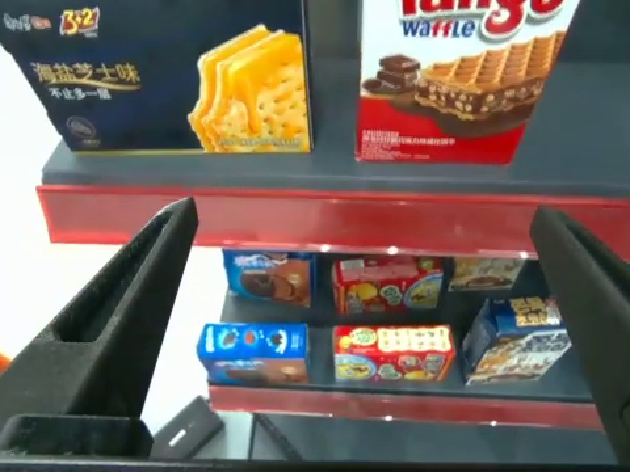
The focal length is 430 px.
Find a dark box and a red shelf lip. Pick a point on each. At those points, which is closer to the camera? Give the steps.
Dark box: at (159, 74), depth ≈ 23.4 cm
Red shelf lip: at (255, 218), depth ≈ 27.0 cm
Compare the depths: 23.4 < 27.0
Answer: dark box
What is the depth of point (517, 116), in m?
0.235
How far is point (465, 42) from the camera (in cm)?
20.3
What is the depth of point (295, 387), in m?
0.567
